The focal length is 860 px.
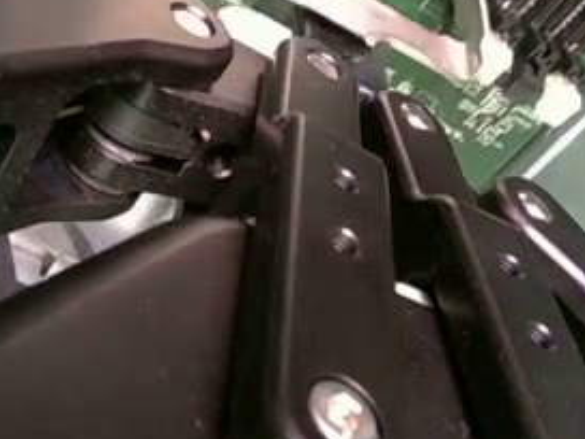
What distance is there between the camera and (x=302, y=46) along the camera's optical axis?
13.3cm

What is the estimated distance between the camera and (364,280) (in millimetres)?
87

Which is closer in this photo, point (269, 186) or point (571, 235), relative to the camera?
point (269, 186)

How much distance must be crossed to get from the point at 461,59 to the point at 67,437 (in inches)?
5.50

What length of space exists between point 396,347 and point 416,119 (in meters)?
0.063

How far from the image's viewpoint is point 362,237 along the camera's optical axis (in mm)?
94

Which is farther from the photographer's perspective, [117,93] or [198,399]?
[117,93]

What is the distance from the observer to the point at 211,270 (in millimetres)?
87

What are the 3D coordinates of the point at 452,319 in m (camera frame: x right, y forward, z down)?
(0.018, 0.099, 0.011)

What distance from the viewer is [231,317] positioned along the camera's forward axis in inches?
3.25

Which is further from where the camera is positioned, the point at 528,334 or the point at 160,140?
the point at 160,140

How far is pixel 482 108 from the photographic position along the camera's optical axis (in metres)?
0.215

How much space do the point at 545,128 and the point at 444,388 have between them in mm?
143

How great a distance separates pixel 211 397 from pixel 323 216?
2.6cm

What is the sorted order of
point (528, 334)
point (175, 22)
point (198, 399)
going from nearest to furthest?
point (198, 399) → point (528, 334) → point (175, 22)

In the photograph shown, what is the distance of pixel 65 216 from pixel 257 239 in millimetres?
33

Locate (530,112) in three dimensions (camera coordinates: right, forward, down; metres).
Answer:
(0.060, 0.217, -0.027)

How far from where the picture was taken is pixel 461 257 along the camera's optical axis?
0.336 ft

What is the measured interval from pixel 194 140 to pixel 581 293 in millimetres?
57

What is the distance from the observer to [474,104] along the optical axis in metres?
0.214

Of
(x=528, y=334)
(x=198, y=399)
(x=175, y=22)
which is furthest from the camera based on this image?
(x=175, y=22)

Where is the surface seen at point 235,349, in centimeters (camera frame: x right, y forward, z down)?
(-0.5, 7.9, 1.2)

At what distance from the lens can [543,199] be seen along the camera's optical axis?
13.5 centimetres
